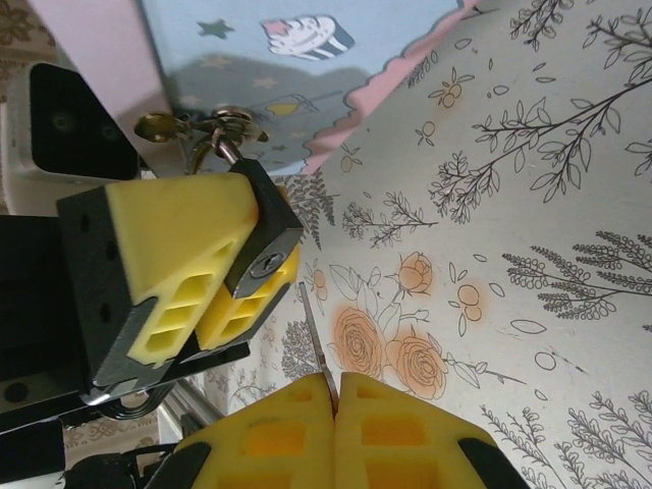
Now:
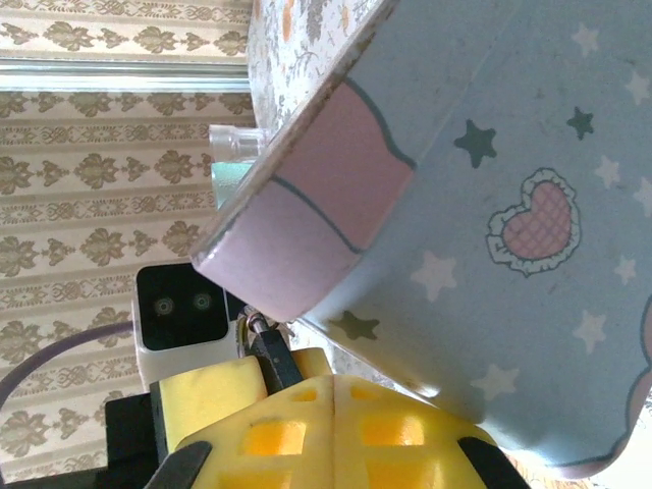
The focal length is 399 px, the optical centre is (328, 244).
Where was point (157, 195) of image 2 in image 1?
out of view
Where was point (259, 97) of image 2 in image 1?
out of view
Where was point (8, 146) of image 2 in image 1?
out of view
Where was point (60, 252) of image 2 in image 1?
out of view
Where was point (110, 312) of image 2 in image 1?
out of view
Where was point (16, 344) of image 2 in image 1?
out of view
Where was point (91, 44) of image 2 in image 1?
out of view
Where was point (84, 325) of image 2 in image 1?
out of view
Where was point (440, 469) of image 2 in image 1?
on the gripper
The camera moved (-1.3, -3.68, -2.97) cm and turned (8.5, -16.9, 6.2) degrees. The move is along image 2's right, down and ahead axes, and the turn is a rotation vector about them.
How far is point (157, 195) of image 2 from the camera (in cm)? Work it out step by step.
Match in image 1: out of view, so can't triangulate
Depth by eye ≈ 74.4 cm
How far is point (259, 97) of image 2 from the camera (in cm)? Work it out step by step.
Match in image 1: out of view, so can't triangulate
Depth by eye ≈ 67.8 cm
